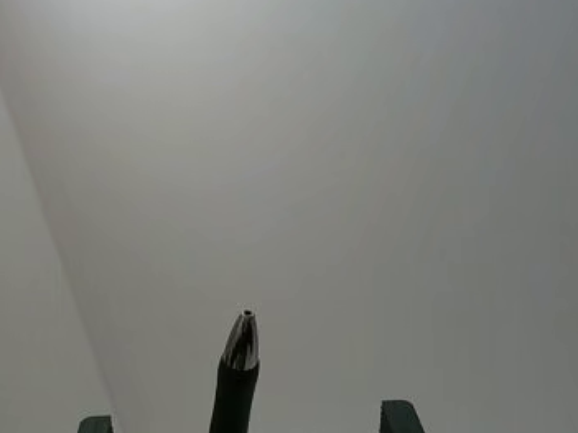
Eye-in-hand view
How far is point x=394, y=142 from where the picture was taken? Answer in a sentence.
Point x=394, y=142 is at a depth of 58.3 cm.

How far is point x=321, y=290 from where the picture was taken? Answer in a sentence.
Point x=321, y=290 is at a depth of 68.5 cm.

How far is point x=81, y=78 from where the picture was taken? Answer in a sentence.
Point x=81, y=78 is at a depth of 82.0 cm.

How far is point x=73, y=13 from where the picture was taken? Answer in a sentence.
Point x=73, y=13 is at a depth of 78.6 cm.

How far is point x=191, y=181 from where the picture was taken? Answer in a sentence.
Point x=191, y=181 is at a depth of 75.6 cm.

